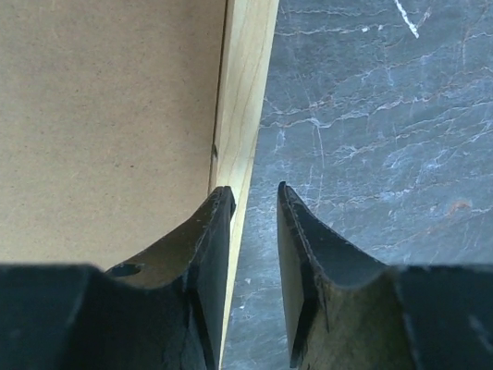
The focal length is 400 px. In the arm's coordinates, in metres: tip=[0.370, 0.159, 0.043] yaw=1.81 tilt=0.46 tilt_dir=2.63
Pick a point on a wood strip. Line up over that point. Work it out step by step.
Wood strip: at (258, 9)
Spot straight below the gripper: (241, 171)
Error right in the image ~ 0.006 m
Error up in the image ~ 0.063 m
Image right, in the arm's axes = (cos(yaw), sin(yaw)) = (cos(1.81), sin(1.81)) = (-0.237, 0.972)
Image up, in the arm's axes = (-sin(yaw), cos(yaw)) = (-0.972, -0.237)
Move = error right * image right + error up * image up = 0.006 * (-0.237, 0.972) + 0.063 * (-0.972, -0.237) = (-0.063, -0.009) m
New position = tip + move = (0.370, 0.159) + (-0.063, -0.009) = (0.307, 0.150) m
Distance to move = sqrt((-0.063)**2 + (-0.009)**2) = 0.064 m
Lined up already (within 0.02 m)? 0.064 >= 0.02, so no
